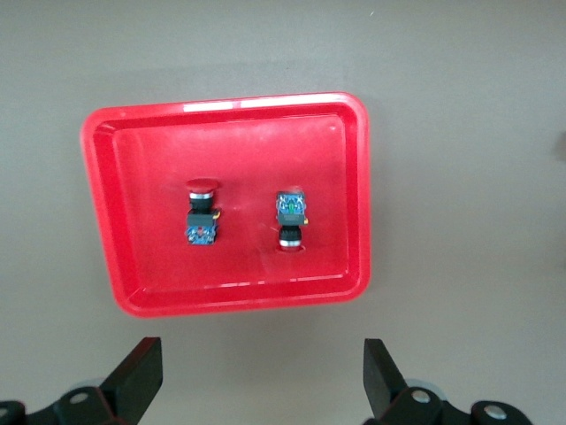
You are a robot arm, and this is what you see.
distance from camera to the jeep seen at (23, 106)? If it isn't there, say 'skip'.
skip
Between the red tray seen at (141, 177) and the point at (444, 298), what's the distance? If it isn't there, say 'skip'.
Around 445 mm.
